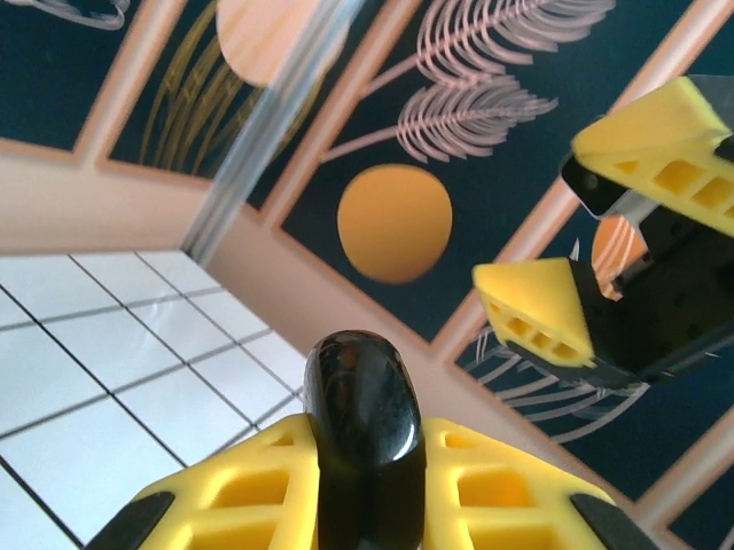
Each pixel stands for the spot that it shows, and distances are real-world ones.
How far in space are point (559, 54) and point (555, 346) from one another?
539 millimetres

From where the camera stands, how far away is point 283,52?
2.187 ft

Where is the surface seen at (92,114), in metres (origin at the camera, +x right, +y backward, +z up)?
(-0.290, -0.478, 0.174)

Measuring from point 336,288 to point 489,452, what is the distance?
2.132 ft

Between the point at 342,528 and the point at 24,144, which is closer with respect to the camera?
the point at 342,528

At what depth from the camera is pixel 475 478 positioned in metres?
0.070

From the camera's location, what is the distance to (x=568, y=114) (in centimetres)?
60.4

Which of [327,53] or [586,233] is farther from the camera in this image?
[327,53]

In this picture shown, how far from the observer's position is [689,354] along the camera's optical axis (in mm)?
184

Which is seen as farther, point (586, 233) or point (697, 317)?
point (586, 233)

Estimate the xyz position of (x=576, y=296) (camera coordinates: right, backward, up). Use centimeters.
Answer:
(10.3, -22.1, -0.9)

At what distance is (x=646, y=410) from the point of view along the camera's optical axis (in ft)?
1.985

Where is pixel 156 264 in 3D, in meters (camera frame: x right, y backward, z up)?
(-0.291, -0.631, 0.019)

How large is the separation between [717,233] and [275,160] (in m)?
0.647

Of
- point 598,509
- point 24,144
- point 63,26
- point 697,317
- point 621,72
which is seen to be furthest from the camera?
point 621,72

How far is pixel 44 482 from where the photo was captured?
29.8 cm

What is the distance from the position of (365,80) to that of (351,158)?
0.384ft

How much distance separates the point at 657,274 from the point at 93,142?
1.796 feet

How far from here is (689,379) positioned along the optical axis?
1.918 feet

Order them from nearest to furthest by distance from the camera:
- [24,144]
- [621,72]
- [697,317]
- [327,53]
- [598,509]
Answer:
1. [598,509]
2. [697,317]
3. [24,144]
4. [621,72]
5. [327,53]

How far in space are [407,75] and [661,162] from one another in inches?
23.22

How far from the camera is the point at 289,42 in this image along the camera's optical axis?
66.5 centimetres

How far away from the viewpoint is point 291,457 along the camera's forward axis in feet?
0.243
